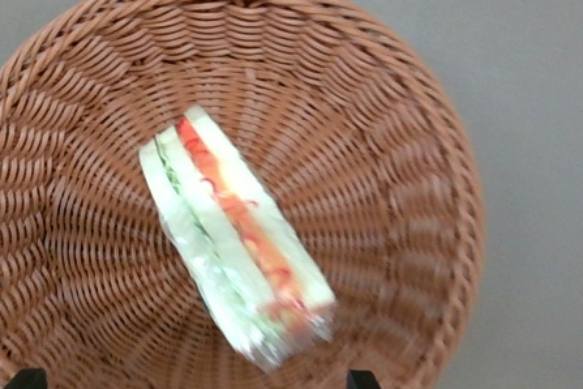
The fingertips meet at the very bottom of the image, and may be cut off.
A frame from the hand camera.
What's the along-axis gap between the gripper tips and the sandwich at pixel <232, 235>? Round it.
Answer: Ignoring sideways offset, the sandwich at pixel <232, 235> is ahead of the fingertips along the approach axis by 8 centimetres.
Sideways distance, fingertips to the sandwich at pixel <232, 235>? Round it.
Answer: The side offset from the fingertips to the sandwich at pixel <232, 235> works out to 1 centimetre to the right.
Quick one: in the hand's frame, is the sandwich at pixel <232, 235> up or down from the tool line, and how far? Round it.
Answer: The up/down move of the end effector in its own frame that lines it up with the sandwich at pixel <232, 235> is 3 centimetres up.
